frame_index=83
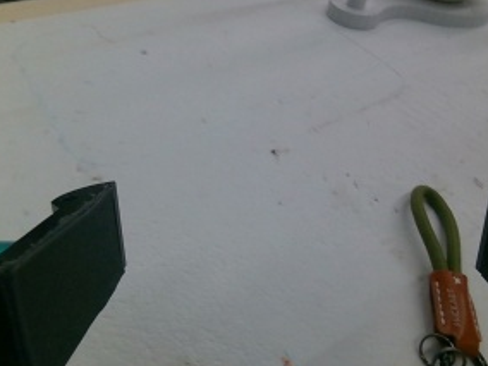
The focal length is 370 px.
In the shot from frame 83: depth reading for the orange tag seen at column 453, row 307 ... 0.18 m
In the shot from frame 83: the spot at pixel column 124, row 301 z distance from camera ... 0.19 m
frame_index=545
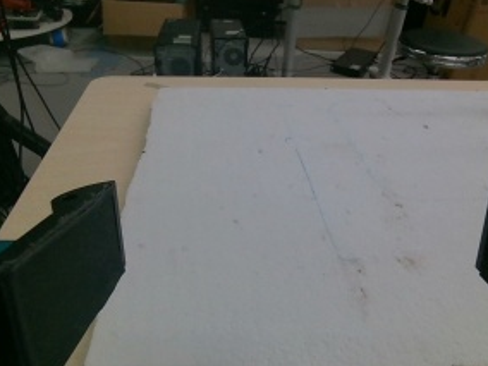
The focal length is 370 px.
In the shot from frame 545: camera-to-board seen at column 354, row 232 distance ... 0.25 m
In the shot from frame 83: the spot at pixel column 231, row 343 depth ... 0.18 m
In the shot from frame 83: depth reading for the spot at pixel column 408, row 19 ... 0.41 m
